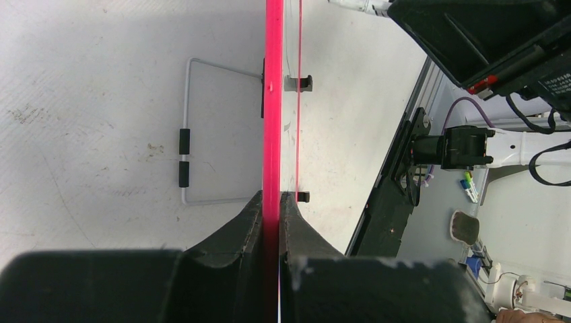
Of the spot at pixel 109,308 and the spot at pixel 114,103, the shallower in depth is the spot at pixel 109,308.
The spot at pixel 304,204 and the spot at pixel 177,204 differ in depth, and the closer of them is the spot at pixel 177,204.
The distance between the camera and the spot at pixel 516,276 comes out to 978 mm.
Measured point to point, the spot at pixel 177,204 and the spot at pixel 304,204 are 187 mm apart.
